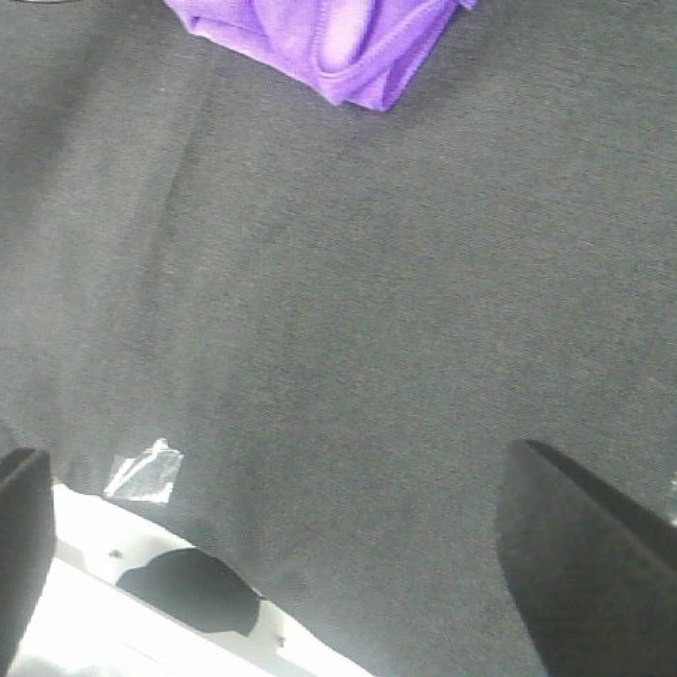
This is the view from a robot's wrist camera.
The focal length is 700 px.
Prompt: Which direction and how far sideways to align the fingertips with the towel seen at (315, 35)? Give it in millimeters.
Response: right by 29

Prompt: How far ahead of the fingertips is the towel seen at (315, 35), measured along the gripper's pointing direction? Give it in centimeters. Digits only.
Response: 31.0

